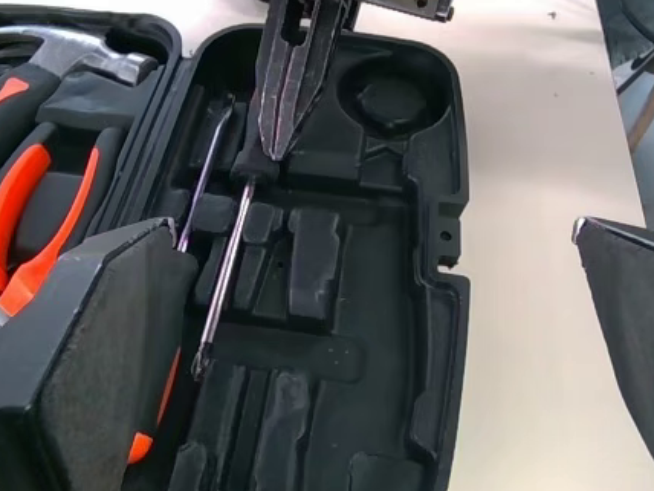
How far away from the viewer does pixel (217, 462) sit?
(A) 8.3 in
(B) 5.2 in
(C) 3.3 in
(A)
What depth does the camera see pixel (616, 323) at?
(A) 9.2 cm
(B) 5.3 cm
(A)
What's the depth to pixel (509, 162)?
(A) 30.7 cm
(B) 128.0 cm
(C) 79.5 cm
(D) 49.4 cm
(A)
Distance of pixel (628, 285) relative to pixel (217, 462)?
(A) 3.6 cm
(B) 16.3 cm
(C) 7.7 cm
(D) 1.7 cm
(B)
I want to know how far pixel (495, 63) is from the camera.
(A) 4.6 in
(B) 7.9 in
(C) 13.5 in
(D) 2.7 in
(C)
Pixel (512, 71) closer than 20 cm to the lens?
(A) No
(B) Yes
(A)
